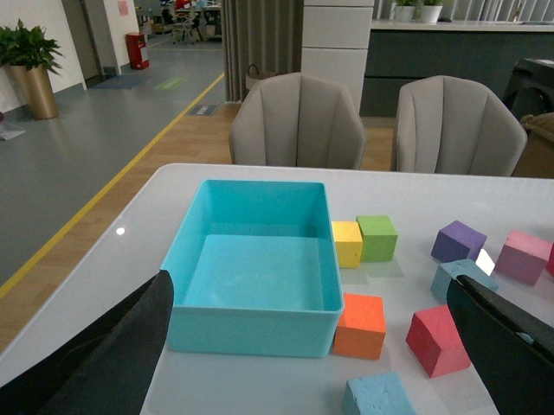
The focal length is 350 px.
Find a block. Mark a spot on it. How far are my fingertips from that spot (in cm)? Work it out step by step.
Where the fingertips would meet: at (306, 285), depth ≈ 10.2 cm
Block: at (434, 339), depth ≈ 41.1 cm
Forward = object depth − fingertip depth = 41.1 − 10.2 = 30.9 cm
Right of the fingertips ≈ 18.0 cm
Down from the fingertips ≈ 13.1 cm
Straight-line distance = √(forward² + right² + down²) = √(30.9² + 18.0² + 13.1²) = 38.1 cm
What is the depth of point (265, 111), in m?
1.035
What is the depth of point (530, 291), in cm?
56.2
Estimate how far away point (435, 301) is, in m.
0.543
